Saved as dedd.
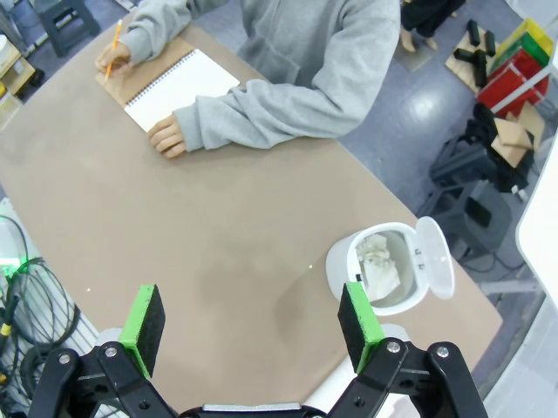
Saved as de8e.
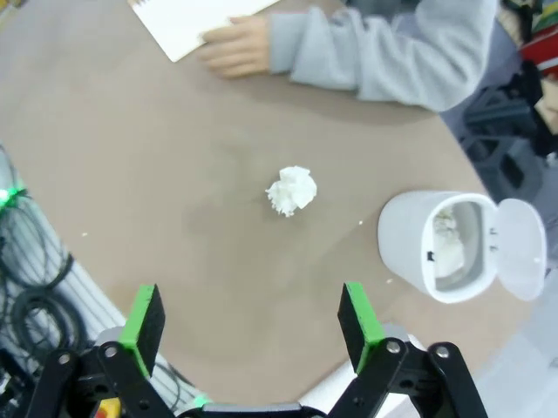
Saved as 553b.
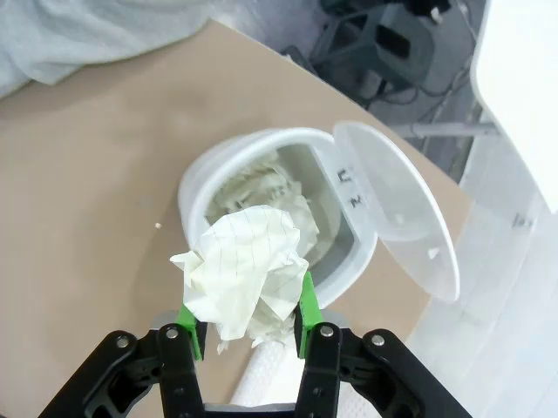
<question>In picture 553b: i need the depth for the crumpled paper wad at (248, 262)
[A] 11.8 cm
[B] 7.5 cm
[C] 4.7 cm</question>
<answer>A</answer>
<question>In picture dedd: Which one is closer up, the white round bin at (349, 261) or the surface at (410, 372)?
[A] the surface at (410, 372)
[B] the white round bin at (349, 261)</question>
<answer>A</answer>
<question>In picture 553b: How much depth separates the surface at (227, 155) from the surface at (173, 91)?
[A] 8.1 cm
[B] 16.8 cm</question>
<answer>A</answer>
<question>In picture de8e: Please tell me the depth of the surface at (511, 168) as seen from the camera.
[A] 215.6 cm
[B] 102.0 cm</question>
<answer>B</answer>
